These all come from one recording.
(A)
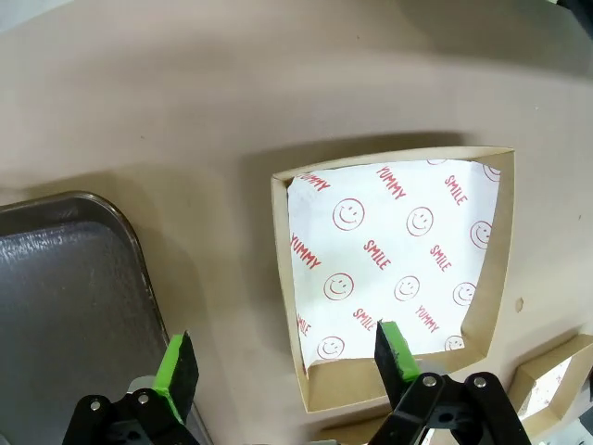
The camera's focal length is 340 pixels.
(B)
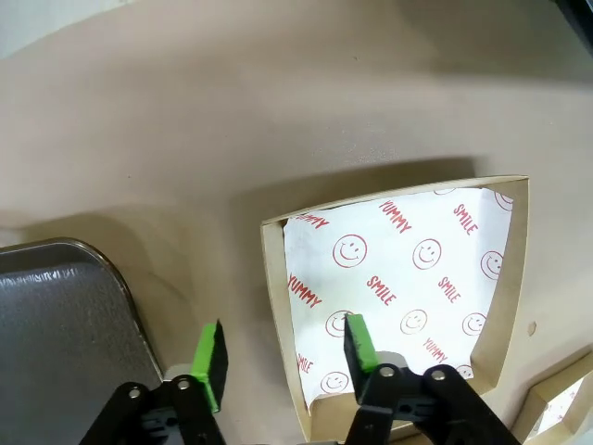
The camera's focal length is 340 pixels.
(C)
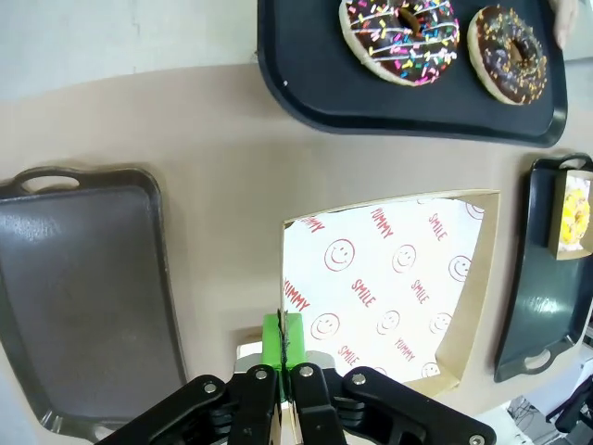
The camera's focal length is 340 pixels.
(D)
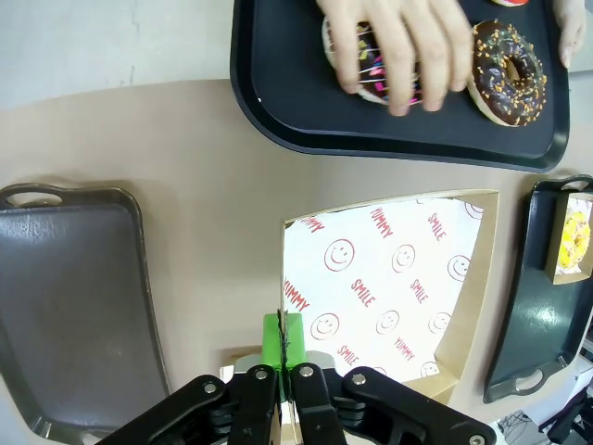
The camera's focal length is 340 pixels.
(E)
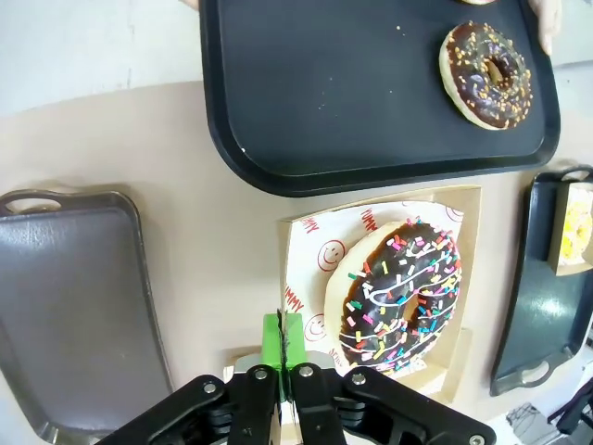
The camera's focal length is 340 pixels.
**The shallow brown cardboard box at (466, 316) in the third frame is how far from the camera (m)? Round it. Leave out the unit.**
0.21

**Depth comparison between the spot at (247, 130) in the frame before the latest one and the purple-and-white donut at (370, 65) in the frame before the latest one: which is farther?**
spot at (247, 130) in the frame before the latest one

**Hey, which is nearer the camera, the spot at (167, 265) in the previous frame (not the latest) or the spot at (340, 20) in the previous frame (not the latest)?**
spot at (340, 20) in the previous frame (not the latest)

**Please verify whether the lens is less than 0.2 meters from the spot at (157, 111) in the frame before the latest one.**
no

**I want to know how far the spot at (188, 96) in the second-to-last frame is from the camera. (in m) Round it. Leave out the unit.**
0.31

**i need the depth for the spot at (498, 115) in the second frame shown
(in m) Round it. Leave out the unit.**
0.16

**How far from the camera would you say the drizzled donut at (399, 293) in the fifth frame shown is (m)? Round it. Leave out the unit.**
0.14

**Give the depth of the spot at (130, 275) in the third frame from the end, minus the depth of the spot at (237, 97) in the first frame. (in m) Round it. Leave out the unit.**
0.20

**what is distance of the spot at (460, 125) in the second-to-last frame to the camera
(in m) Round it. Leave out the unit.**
0.26

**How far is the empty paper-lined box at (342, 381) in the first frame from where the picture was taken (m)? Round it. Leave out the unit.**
0.20

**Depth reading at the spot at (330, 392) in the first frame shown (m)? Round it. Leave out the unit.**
0.19

